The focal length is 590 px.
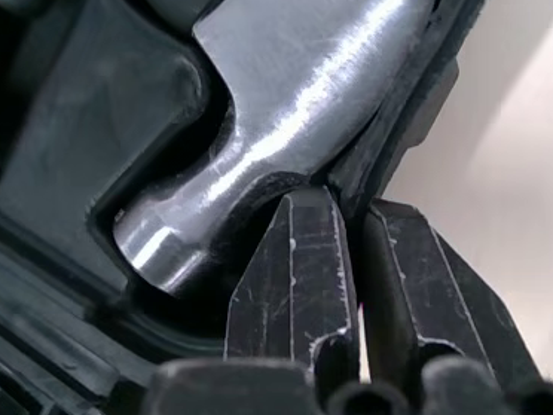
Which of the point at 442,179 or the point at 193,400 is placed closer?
the point at 193,400

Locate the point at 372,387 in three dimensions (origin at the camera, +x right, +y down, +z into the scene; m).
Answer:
(0.009, 0.017, 0.054)

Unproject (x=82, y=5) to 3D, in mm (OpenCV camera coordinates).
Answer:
(-39, -41, 118)

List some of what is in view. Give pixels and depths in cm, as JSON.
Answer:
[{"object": "hammer", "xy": [298, 61], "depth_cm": 9.8}]

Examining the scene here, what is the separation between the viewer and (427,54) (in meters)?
0.096

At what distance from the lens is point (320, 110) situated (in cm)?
9.9

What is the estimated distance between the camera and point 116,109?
11.6 centimetres

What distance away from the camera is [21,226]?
0.124 meters

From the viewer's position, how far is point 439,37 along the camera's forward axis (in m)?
0.096

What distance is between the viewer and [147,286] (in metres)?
0.116

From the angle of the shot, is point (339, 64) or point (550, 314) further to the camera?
point (550, 314)

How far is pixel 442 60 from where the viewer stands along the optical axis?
9.6 centimetres

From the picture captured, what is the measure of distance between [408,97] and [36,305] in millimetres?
85

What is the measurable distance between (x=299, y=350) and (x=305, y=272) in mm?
13

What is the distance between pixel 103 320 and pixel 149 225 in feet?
0.067

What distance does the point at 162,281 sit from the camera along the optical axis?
11.3cm

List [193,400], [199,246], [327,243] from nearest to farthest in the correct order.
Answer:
[193,400] → [327,243] → [199,246]

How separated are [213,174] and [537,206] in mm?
69
